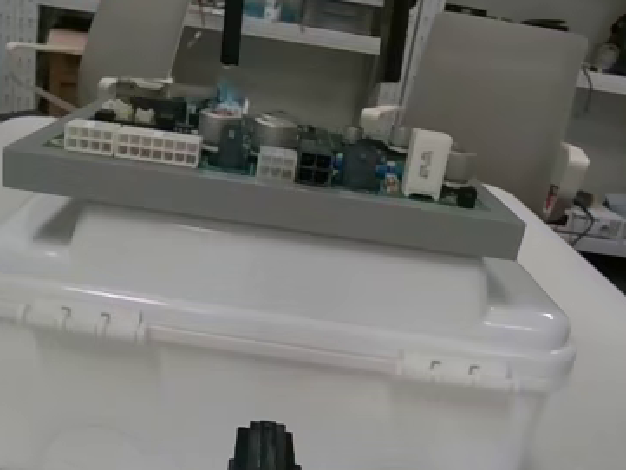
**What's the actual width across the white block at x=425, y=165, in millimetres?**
15

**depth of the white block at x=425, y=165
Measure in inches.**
10.4

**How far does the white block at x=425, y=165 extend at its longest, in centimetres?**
2.4

